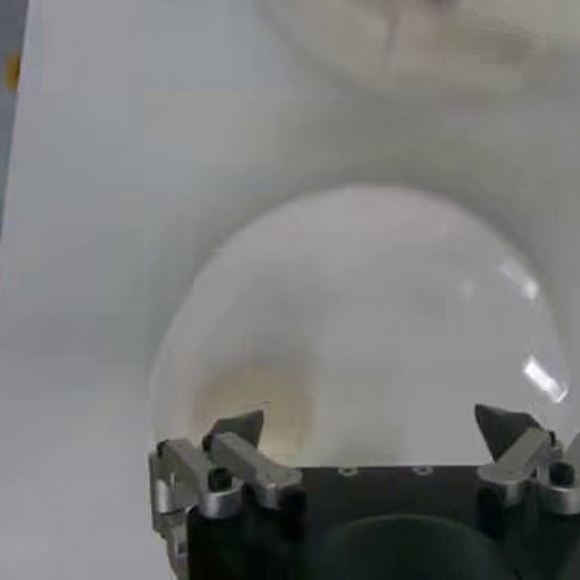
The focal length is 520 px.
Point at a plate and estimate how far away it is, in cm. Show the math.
Pixel: (361, 284)
Opposite edges: (169, 330), (555, 321)
Size in pixels = sqrt((555 - 169)^2 + (330 - 321)^2) = 386 px
Actual size ≈ 29.0 cm
Depth = focal length * actual size / size in pixels = 520 * 29.0 / 386 = 39.1 cm
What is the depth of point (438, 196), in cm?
40.0
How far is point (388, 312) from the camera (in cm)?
38.9
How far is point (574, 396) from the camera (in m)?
0.433
